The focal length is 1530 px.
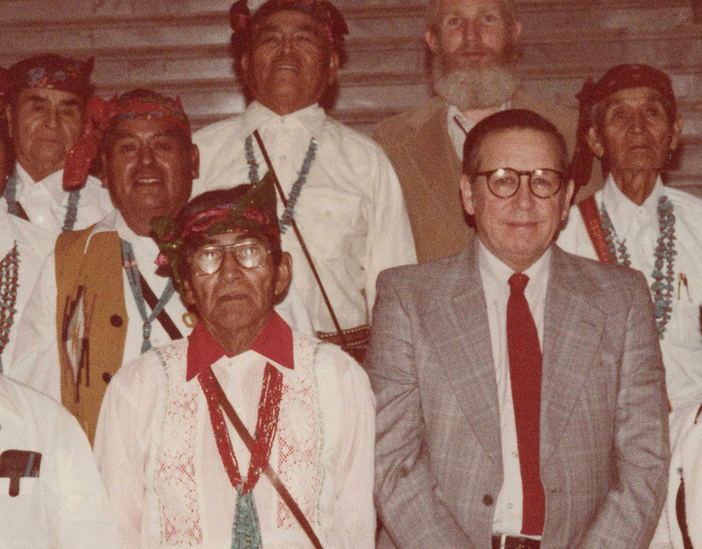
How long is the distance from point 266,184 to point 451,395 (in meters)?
0.66

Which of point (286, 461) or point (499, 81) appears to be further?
point (499, 81)

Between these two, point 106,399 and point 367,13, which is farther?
point 367,13

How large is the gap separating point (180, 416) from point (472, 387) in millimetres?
665

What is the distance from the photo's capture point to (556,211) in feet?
11.7

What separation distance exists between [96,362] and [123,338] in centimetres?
9

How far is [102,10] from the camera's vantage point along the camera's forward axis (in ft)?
28.4

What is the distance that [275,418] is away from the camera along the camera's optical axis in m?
3.43

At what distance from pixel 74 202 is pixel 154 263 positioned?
0.94 metres

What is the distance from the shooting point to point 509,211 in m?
3.53

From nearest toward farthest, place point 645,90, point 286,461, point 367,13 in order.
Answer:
point 286,461 → point 645,90 → point 367,13

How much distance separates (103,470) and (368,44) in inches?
194

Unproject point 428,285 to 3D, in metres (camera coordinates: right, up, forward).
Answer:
(0.18, -0.03, 3.58)

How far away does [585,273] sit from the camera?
3614 mm

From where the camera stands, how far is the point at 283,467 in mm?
3425

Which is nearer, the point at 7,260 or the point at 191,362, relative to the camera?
the point at 191,362

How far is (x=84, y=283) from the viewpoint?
13.5 feet

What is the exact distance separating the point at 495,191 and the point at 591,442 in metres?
0.61

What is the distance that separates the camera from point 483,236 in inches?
142

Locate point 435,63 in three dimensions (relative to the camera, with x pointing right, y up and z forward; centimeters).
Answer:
(27, 69, 500)

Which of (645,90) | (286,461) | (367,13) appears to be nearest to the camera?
(286,461)

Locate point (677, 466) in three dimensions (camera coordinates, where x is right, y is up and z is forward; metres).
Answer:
(0.76, -0.45, 3.54)

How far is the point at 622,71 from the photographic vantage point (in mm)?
4492
